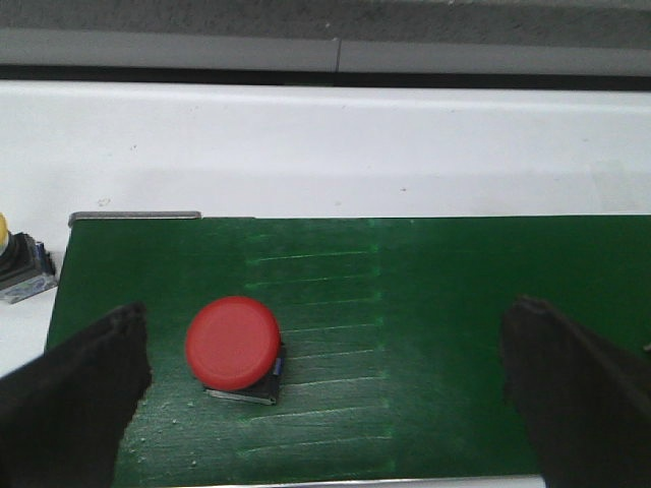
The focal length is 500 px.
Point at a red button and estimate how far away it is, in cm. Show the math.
Position in the image: (234, 334)
Edge pixels: (197, 377), (266, 308)
Size in the image = √((266 − 197)² + (377 − 308)²) = 98 px
Real size ≈ 4.3 cm
Distance from the camera = focal length × real size / size in the image = 500 × 4.3 / 98 = 21.9 cm
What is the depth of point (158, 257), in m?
0.293
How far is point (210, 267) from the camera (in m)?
0.291
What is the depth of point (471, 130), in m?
0.426
